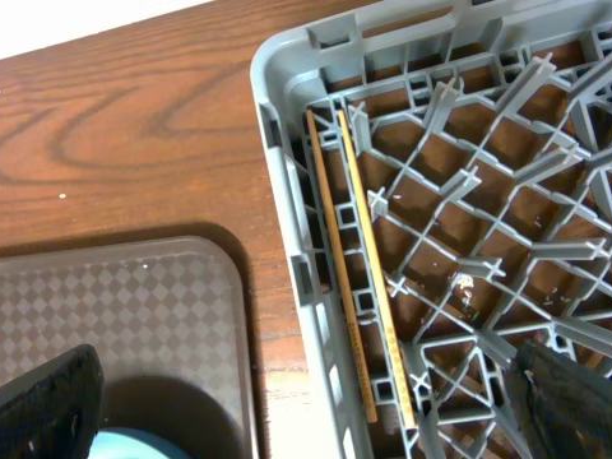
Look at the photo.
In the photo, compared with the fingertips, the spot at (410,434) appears lower.
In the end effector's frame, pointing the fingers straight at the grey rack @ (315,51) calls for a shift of 1 cm to the right and 6 cm up.
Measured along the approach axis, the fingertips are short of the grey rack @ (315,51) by 22 cm.
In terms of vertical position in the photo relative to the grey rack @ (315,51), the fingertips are further down.
